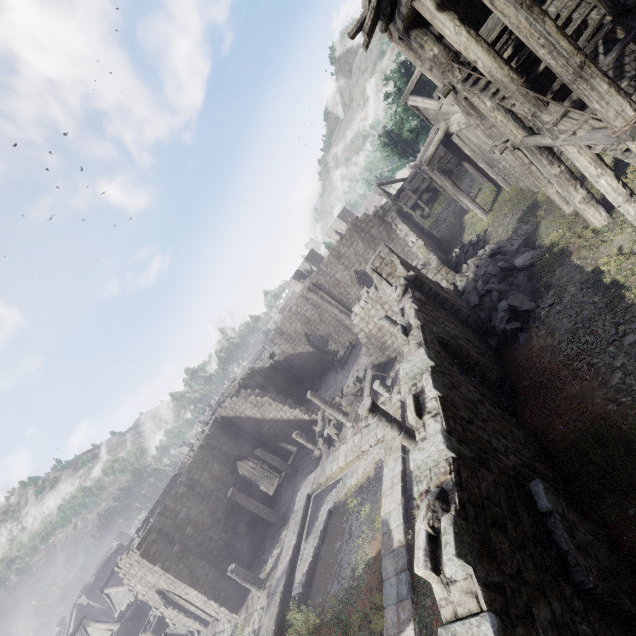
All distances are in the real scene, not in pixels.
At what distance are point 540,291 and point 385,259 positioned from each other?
5.70 metres

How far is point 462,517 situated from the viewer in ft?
14.0

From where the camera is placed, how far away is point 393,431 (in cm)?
1002

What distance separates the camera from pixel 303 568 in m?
15.4

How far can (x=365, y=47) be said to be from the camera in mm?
8742

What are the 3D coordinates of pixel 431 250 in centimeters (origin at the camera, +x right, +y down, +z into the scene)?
(765, -451, 2139)

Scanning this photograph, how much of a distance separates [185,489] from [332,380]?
557 inches

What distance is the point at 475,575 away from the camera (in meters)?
3.71

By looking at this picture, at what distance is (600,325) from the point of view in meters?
8.58

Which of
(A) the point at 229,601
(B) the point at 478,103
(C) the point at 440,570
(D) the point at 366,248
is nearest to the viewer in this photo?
(C) the point at 440,570

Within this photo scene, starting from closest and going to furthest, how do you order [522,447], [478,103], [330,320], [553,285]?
[522,447] < [478,103] < [553,285] < [330,320]

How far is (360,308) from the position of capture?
62.6 feet

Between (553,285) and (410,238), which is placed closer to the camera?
(553,285)

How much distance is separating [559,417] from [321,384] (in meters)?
23.8

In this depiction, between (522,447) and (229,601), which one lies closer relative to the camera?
(522,447)

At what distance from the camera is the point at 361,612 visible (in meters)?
10.6

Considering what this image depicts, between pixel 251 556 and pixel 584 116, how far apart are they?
25898 millimetres

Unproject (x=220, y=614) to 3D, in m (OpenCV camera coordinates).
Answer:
(-5.55, 16.81, 18.02)

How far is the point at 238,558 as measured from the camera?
784 inches

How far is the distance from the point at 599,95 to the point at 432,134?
17.8 meters

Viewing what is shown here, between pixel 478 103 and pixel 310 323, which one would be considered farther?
pixel 310 323

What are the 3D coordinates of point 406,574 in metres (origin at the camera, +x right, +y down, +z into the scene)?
(2.66, 7.68, 9.51)

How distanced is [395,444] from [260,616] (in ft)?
36.6
